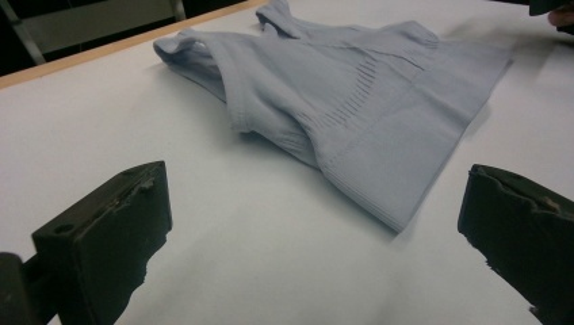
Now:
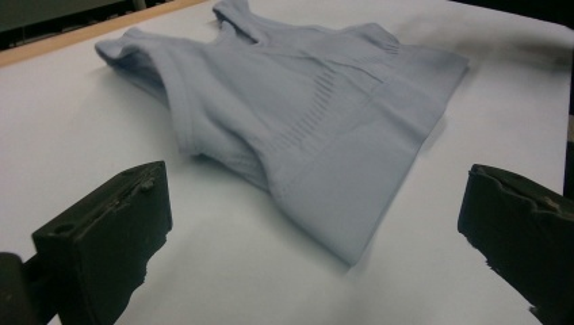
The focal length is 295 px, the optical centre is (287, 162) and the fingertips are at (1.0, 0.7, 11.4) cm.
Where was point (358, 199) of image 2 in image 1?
[403, 174]
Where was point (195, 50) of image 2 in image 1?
[245, 41]
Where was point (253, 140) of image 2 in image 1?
[301, 116]
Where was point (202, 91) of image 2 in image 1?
[253, 75]
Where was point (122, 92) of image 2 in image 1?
[176, 84]
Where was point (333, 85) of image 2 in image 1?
[375, 72]
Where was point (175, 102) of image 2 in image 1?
[229, 83]
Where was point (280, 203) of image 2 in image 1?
[327, 173]
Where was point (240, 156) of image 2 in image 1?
[288, 132]
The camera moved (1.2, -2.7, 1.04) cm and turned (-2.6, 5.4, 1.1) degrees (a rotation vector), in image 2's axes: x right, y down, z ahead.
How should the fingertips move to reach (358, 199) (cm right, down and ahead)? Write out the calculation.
Match in image 1: (403, 174)
Lens distortion: small
With the camera's turn undone = (403, 174) rotated by (2.6, -5.4, -1.1) degrees = (372, 159)
Disparity in y = 159 - 199 = -40 px
Pixels from centre = 159 - 162 = -3 px
Depth = (focal length * move down - pixels from centre * move ahead) / disparity = (295 * (-2.7) - (-3) * 1.04) / (-40) = (-796.5 - (-3.12)) / (-40) = -793.38 / (-40) = 19.8 cm
Right of the camera = (x - centre x) * depth / focal length = (358 - 287) * 19.8 / 295 = 4.8 cm
Down from the camera = (y - centre y) * depth / focal length = (199 - 162) * 19.8 / 295 = 2.5 cm
Offset = (right, down, depth) - fingertips = (4.8, 2.5, 19.8) - (1.0, 0.7, 11.4) = (3.8, 1.8, 8.4) cm
Would the fingertips close on that exact spot? no
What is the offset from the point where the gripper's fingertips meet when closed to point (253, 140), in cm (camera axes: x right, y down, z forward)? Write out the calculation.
Match in image 1: (301, 116)
Lens distortion: small
With the camera's turn undone = (301, 116) rotated by (2.6, -5.4, -1.1) degrees = (272, 102)
Disparity in y = 102 - 140 = -38 px
Pixels from centre = 102 - 162 = -60 px
Depth = (focal length * move down - pixels from centre * move ahead) / disparity = (295 * (-2.7) - (-60) * 1.04) / (-38) = (-796.5 - (-62.4)) / (-38) = -734.1 / (-38) = 19.3 cm
Right of the camera = (x - centre x) * depth / focal length = (253 - 287) * 19.3 / 295 = -2.2 cm
Down from the camera = (y - centre y) * depth / focal length = (140 - 162) * 19.3 / 295 = -1.4 cm
Offset = (right, down, depth) - fingertips = (-2.2, -1.4, 19.3) - (1.0, 0.7, 11.4) = (-3.2, -2.1, 7.9) cm
Would the fingertips close on that exact spot? no
